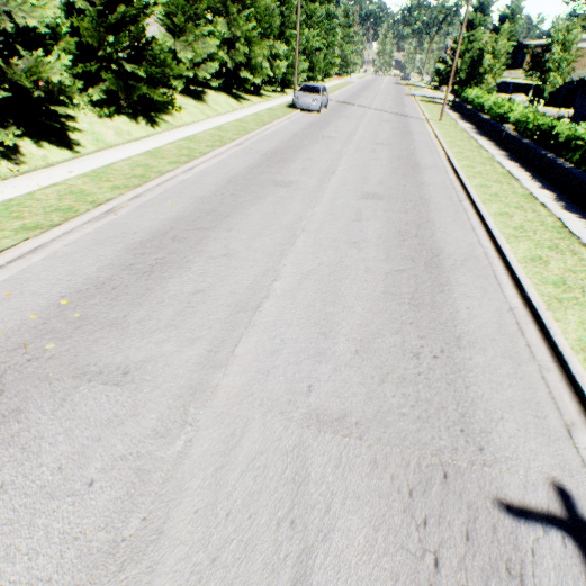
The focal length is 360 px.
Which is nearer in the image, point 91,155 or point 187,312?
point 187,312

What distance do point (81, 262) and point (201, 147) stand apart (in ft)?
27.8

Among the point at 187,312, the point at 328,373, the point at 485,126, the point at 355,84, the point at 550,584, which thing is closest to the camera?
the point at 550,584

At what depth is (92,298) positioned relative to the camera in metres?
5.64

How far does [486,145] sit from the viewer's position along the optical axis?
17.7 meters

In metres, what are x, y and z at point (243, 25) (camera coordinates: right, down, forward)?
(-3.09, -17.00, 22.15)

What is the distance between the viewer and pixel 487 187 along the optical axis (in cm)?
1139

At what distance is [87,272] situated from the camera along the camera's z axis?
6235 millimetres

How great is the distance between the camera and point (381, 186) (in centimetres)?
1113

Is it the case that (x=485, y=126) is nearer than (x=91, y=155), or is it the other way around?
(x=91, y=155)

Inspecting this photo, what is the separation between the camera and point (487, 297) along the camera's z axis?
20.1 feet

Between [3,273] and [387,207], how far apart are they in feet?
27.0

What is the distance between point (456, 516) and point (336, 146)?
14995 millimetres

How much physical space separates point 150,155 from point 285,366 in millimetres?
10332

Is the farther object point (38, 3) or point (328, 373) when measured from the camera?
point (38, 3)

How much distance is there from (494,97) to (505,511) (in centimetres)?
3060

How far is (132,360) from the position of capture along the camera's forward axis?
4.63 m

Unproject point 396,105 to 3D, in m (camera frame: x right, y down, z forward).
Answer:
(9.88, -17.90, 32.61)

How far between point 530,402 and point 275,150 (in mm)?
12815

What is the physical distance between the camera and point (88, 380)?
4350 mm

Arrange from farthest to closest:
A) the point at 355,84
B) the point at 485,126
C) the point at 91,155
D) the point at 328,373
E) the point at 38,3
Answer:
the point at 355,84, the point at 485,126, the point at 91,155, the point at 38,3, the point at 328,373

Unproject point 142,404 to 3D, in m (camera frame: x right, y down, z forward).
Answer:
(-1.61, 1.19, 4.10)

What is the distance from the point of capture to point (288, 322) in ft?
17.5
